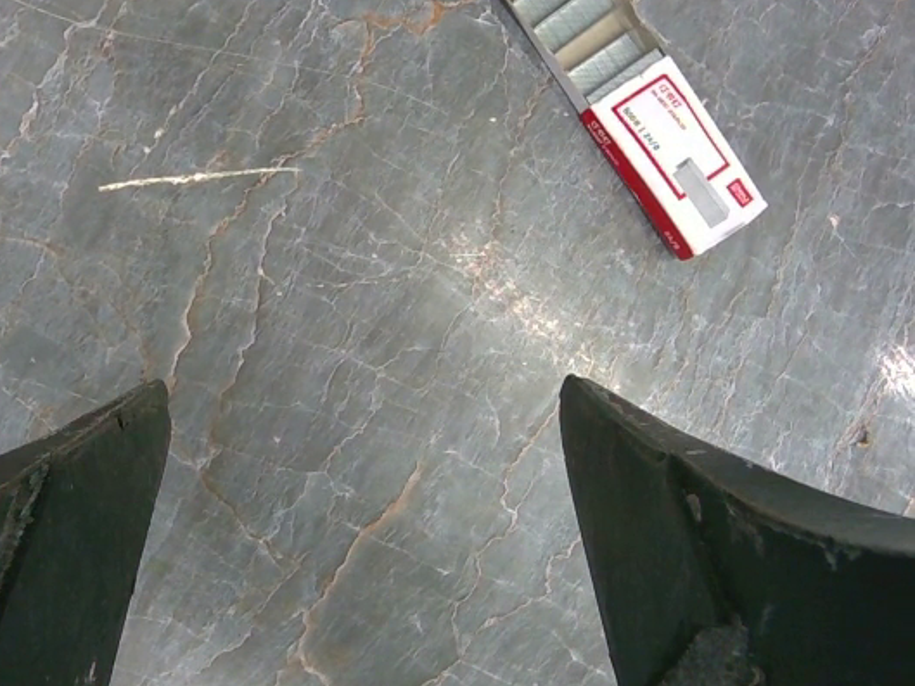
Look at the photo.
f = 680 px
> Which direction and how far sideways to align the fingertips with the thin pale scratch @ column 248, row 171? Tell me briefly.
1.6 in left.
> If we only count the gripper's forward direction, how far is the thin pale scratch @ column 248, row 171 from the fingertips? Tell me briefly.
Roughly 4.5 in ahead of the tips.
